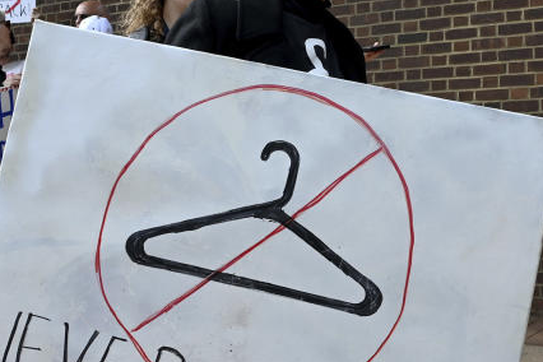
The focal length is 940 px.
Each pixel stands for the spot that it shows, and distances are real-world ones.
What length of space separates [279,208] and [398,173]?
8.9 inches

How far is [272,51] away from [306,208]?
42cm

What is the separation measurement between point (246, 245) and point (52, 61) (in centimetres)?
49

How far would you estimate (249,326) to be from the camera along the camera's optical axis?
5.72 ft

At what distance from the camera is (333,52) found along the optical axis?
2081 mm

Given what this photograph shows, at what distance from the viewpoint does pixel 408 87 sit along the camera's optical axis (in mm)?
6027

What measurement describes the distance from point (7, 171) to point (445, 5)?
440 centimetres

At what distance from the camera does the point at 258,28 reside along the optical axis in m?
1.97

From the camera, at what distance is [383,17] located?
6.04 m

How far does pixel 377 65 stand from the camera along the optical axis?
20.2 feet

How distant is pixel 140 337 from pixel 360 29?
4656 mm

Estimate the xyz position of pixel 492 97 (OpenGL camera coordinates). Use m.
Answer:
(1.35, 0.51, -5.59)

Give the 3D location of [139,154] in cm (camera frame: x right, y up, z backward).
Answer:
(-24, 5, -178)

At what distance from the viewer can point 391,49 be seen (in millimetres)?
6020

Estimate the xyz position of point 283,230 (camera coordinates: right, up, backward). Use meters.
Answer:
(0.02, -0.09, -1.73)

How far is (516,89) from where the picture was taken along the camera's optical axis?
5472 millimetres

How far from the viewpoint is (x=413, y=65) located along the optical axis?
19.5ft
